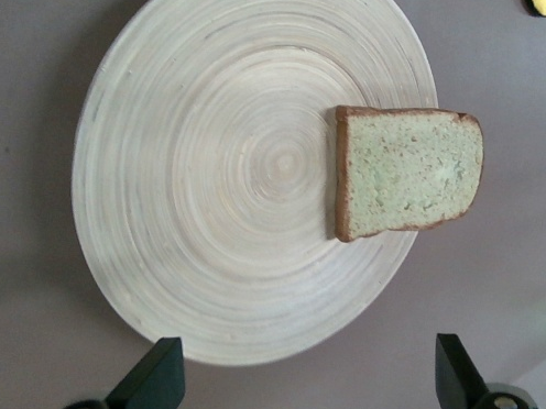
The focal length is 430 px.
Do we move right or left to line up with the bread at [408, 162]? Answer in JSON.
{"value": "right"}
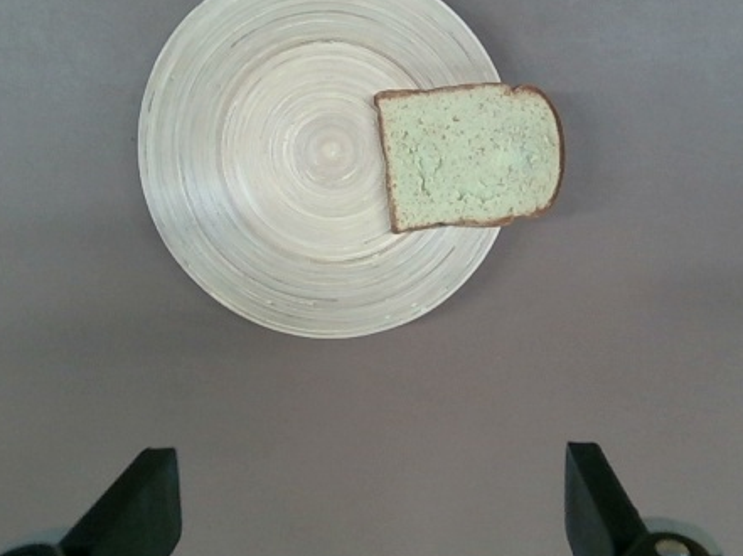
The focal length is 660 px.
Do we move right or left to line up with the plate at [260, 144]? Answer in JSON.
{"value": "left"}
